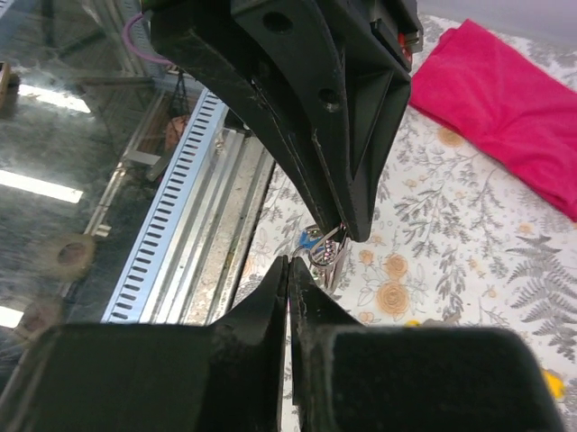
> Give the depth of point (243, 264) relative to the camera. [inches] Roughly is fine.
17
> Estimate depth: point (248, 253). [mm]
434
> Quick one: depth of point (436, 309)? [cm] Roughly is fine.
42
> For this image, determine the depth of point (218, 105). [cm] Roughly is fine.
50
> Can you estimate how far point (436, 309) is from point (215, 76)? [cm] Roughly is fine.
39
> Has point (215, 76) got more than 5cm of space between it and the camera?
yes
